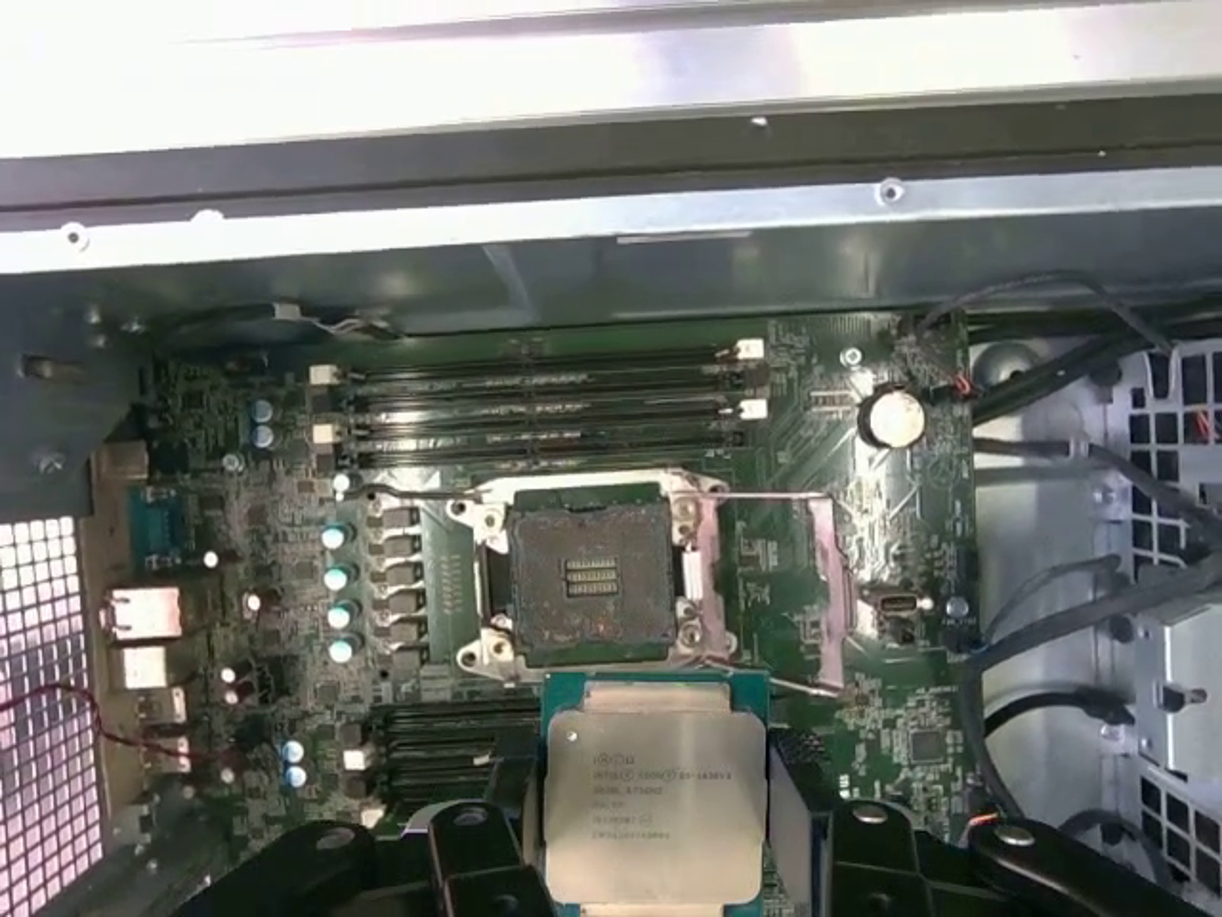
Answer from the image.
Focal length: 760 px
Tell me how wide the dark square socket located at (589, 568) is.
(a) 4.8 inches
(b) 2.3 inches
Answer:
b
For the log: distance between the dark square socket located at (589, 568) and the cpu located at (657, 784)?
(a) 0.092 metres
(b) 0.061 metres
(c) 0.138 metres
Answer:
c
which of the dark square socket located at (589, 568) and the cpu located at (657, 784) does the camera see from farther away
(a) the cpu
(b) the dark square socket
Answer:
b
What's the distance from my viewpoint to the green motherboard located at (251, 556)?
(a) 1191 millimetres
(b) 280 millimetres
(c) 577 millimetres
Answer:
b
